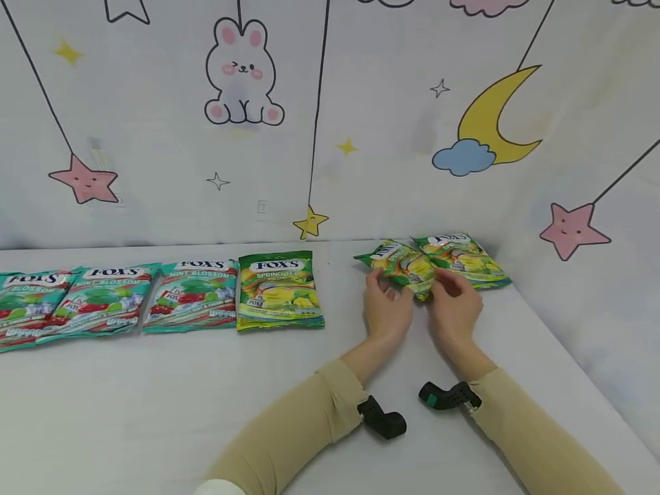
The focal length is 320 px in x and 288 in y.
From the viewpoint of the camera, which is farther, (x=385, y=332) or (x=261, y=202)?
(x=261, y=202)

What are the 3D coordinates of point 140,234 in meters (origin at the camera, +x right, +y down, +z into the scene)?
(-0.362, -0.026, 0.590)

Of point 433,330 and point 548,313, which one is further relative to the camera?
point 548,313

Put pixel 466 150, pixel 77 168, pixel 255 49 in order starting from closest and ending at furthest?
1. pixel 255 49
2. pixel 77 168
3. pixel 466 150

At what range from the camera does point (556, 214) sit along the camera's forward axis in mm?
552

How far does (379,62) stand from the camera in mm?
449

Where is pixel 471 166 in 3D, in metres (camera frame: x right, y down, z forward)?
(0.248, -0.159, 0.592)

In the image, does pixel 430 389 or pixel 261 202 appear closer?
pixel 430 389

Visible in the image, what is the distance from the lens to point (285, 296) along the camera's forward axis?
0.516 meters

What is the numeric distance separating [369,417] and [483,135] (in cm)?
49.8

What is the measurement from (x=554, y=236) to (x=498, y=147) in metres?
0.186

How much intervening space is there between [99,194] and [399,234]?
0.568m

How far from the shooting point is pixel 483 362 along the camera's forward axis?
44.6cm

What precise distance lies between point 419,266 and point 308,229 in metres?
0.224

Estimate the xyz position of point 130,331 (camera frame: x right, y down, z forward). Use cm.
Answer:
(-28.9, 13.6, 44.5)

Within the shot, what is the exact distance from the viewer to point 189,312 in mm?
472

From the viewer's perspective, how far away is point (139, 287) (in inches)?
19.37

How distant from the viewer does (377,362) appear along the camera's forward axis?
1.402ft

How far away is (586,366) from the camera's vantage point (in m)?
0.527

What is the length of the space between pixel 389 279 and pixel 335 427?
0.957ft

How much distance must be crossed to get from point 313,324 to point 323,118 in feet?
1.159

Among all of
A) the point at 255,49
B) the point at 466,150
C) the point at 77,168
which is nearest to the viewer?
the point at 255,49

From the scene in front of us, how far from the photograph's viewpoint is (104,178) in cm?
49.6
